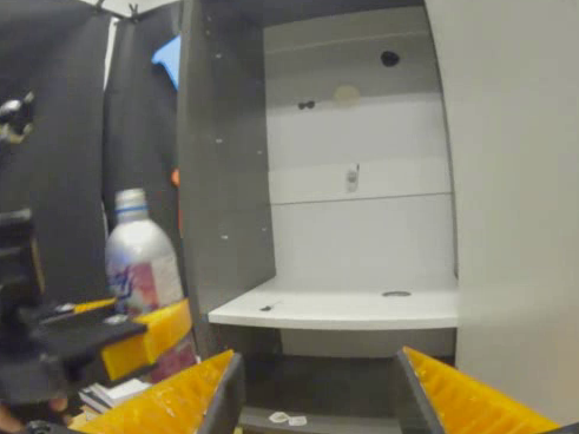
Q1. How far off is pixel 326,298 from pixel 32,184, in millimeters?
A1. Approximately 964 mm.

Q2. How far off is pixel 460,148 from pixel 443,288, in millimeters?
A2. Approximately 286 mm.

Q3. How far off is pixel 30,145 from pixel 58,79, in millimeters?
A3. Approximately 269 mm.

